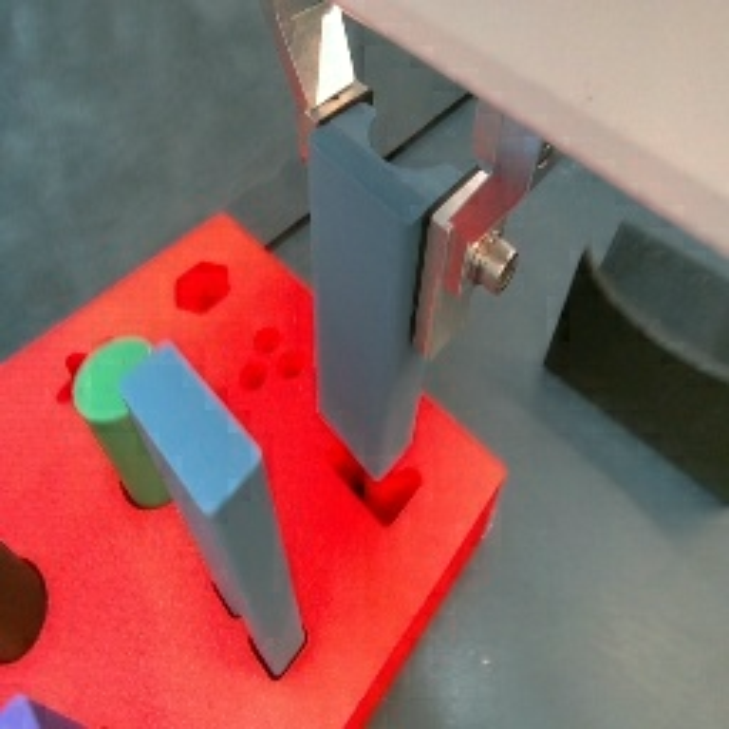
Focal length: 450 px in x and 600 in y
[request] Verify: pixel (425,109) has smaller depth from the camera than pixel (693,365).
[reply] no
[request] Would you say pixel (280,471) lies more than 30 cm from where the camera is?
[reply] no
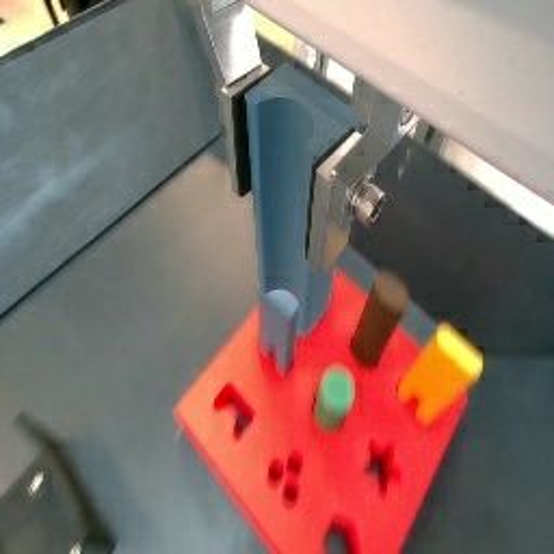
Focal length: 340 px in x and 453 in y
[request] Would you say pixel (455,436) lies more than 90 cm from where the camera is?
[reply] no
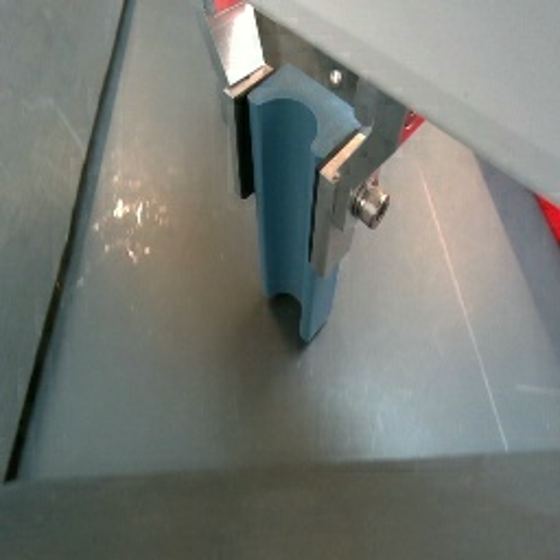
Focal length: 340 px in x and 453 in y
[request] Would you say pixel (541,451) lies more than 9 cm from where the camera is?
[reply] yes
